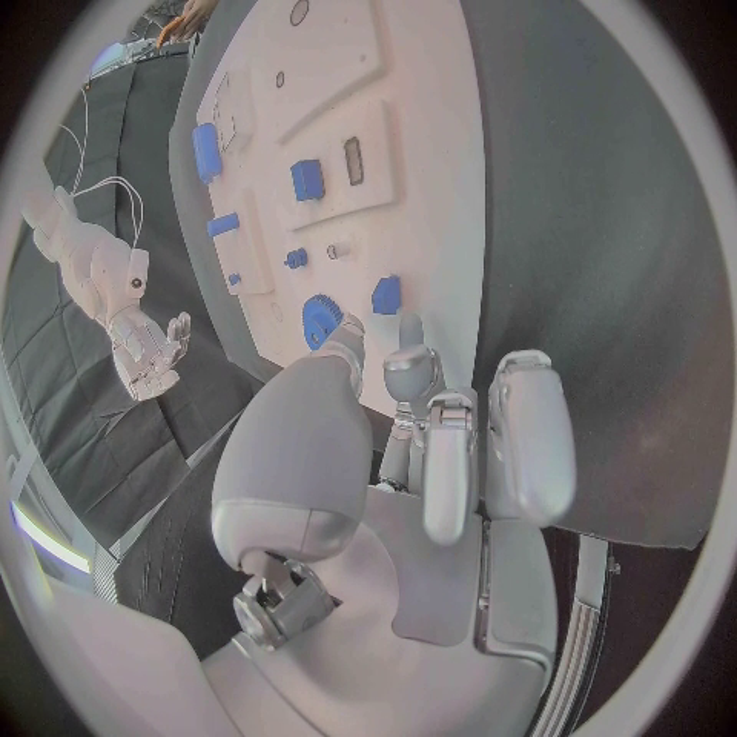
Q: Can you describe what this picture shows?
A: A close-up robot hand reaches toward a pale board holding several blue parts, while another robot hand rests over dark fabric on the left.
Q: Determine the distance from the spot at (320, 321) to pixel (521, 284).
A: approximately 0.166 m
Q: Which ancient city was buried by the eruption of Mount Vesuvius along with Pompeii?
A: Herculaneum was also buried by the eruption of Mount Vesuvius in 79 AD.
Q: Tell me the distance from the camera to the spot at (320, 321).
A: approximately 0.193 m
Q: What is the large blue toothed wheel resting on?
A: A pale board
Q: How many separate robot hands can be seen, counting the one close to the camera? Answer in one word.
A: Two
